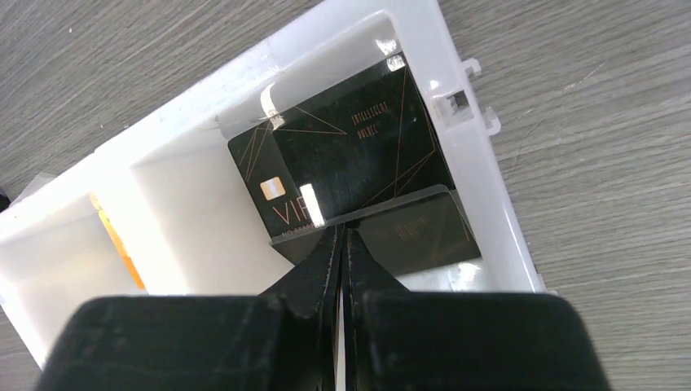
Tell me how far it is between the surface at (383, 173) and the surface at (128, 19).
0.171 meters
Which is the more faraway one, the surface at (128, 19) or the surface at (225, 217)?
the surface at (128, 19)
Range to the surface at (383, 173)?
0.153 meters
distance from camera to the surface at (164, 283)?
0.129 meters
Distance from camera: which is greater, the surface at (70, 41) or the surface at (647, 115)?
the surface at (70, 41)
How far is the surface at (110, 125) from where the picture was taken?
0.224 meters
